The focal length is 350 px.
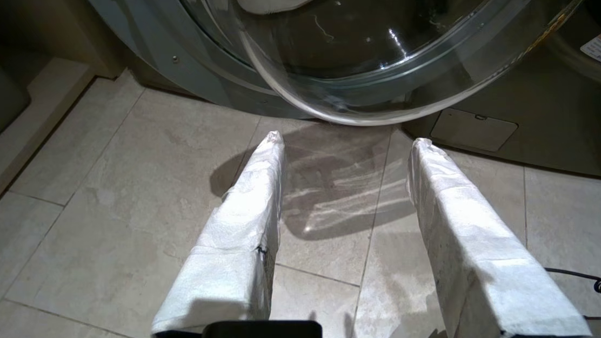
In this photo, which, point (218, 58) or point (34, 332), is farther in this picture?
point (34, 332)

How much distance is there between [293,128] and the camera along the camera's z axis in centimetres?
89.4

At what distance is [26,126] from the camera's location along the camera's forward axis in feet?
2.813

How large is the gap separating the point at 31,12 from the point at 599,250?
1.341 m

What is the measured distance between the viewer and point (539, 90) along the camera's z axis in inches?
24.82

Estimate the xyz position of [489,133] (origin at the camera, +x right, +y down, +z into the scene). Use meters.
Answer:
(0.417, -0.080, 0.757)

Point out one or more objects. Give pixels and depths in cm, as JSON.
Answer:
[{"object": "raised kerb", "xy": [24, 133], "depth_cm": 84.9}]

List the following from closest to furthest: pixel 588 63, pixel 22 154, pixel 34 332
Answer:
pixel 588 63 → pixel 34 332 → pixel 22 154

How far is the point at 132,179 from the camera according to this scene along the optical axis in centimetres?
82.7

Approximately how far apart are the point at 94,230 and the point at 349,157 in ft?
1.939

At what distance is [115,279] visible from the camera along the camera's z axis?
2.367ft

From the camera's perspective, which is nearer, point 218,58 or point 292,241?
point 218,58

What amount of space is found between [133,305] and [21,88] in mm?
596

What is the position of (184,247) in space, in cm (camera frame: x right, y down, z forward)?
(-24.4, 16.5, 74.7)

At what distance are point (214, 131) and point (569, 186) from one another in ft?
2.842

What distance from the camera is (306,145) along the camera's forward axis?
2.849 ft

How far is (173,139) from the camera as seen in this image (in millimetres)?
877

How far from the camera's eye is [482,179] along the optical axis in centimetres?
81.3
